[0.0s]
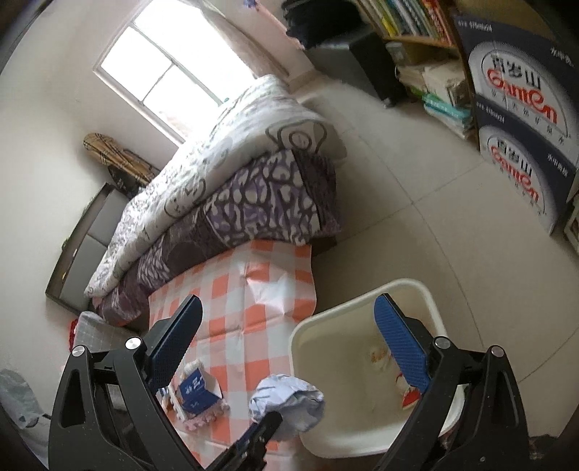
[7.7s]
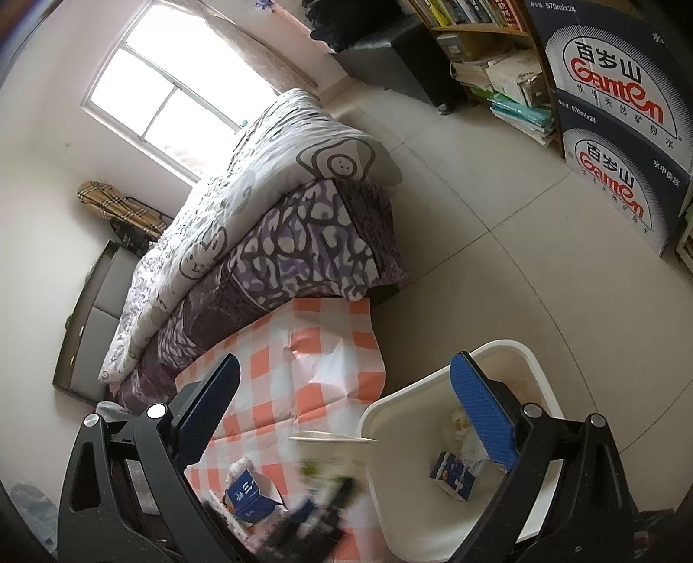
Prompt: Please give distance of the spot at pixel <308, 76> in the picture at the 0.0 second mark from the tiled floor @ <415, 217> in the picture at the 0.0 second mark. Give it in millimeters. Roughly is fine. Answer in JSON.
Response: {"result_mm": 2063}

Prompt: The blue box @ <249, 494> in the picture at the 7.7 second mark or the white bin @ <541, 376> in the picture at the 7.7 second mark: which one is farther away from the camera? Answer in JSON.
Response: {"result": "blue box"}

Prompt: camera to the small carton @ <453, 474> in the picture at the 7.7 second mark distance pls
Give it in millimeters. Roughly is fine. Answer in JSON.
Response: {"result_mm": 331}

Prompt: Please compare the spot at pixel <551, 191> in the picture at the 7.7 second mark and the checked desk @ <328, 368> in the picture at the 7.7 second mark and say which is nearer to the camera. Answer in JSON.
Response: {"result": "checked desk @ <328, 368> in the picture at the 7.7 second mark"}

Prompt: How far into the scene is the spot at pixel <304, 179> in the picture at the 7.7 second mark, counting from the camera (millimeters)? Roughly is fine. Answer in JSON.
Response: {"result_mm": 470}

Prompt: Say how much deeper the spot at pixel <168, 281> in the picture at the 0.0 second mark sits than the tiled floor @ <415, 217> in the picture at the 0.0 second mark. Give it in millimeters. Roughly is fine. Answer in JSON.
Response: {"result_mm": 153}

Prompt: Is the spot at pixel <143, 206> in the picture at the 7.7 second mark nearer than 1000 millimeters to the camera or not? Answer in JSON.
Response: {"result": false}

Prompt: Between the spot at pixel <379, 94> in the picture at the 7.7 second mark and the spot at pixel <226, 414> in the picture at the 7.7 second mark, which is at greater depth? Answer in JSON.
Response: {"result": "spot at pixel <379, 94> in the picture at the 7.7 second mark"}

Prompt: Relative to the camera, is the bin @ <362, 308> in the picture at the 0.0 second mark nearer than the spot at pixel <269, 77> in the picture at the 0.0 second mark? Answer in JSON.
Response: {"result": true}

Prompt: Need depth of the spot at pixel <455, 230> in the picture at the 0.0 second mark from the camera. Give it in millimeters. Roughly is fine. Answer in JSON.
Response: {"result_mm": 481}

